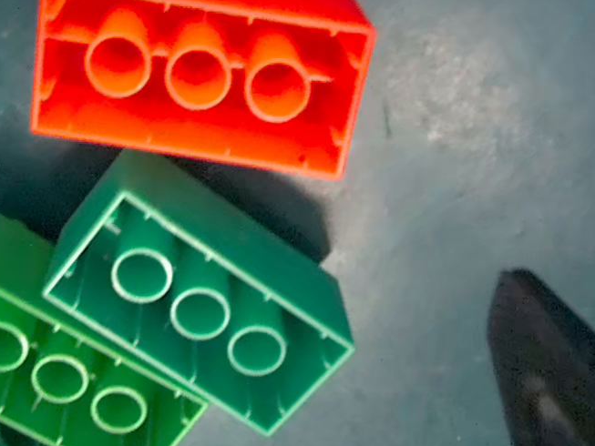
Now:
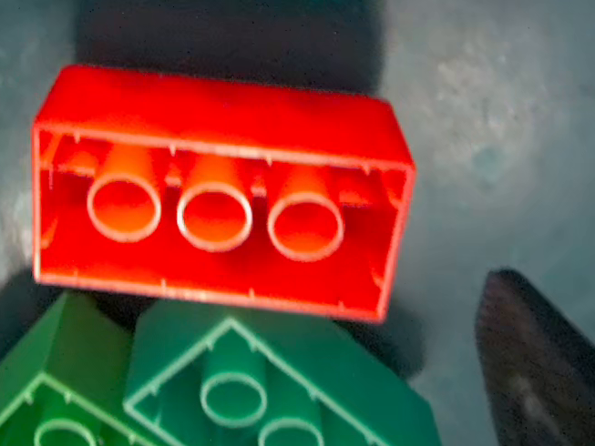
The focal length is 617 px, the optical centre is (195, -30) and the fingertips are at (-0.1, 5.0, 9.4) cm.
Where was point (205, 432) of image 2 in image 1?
[124, 312]
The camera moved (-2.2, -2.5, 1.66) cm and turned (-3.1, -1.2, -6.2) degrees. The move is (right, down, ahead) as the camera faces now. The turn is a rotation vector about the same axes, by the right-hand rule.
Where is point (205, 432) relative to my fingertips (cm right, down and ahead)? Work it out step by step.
Match in image 1: (124, 312)
Lens distortion: small
With the camera's turn undone = (124, 312) rotated by (3.1, 1.2, 6.2) degrees = (105, 260)
Shift in y = 260 - 432 = -172 px
Pixels from centre = 260 - (-30) = 290 px
Depth = (focal length * move down - pixels from centre * move ahead) / shift = (617 * (-2.5) - 290 * 1.66) / (-172) = (-1542.5 - 481.4) / (-172) = -2023.9 / (-172) = 11.8 cm
Right of the camera ~ 0.2 cm
Down from the camera ~ 8.4 cm
Offset = (right, down, depth) - fingertips = (0.2, 8.4, 11.8) - (-0.1, 5.0, 9.4) = (0.3, 3.4, 2.4) cm
Between the fingers? no
